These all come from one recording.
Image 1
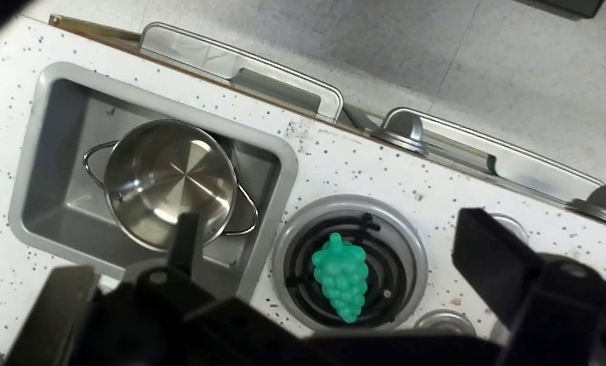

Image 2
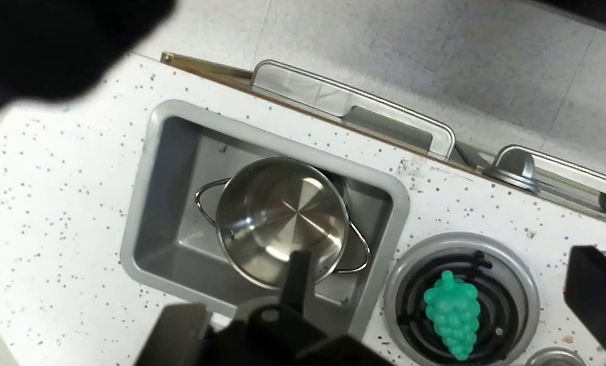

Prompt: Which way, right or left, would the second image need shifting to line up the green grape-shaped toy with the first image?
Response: Left

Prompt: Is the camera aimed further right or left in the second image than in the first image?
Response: Left

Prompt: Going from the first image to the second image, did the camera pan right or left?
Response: Left

